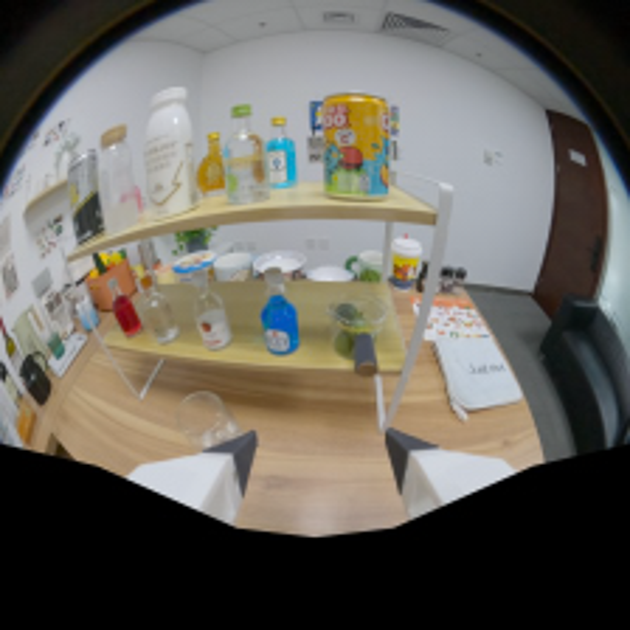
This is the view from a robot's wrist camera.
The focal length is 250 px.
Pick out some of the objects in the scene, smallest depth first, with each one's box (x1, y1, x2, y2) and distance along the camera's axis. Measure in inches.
1. yellow tin can: [323, 93, 391, 200]; 5.3 in
2. white bottle: [143, 87, 197, 219]; 6.0 in
3. clear glass bottle: [225, 104, 270, 205]; 6.6 in
4. two-tier wooden shelf rack: [68, 180, 453, 430]; 7.1 in
5. blue liquid bottle: [267, 118, 298, 188]; 9.9 in
6. blue liquid bottle: [262, 267, 298, 354]; 10.0 in
7. clear glass bottle: [191, 267, 231, 352]; 10.4 in
8. clear glass bottle: [197, 132, 225, 197]; 10.5 in
9. clear glass bottle: [141, 273, 180, 343]; 10.9 in
10. clear glass cup: [177, 391, 239, 450]; 11.4 in
11. red liquid bottle: [110, 278, 141, 338]; 11.7 in
12. white drawstring pouch: [433, 338, 523, 419]; 16.1 in
13. white bowl: [253, 250, 307, 278]; 27.6 in
14. white bowl: [307, 267, 354, 281]; 28.1 in

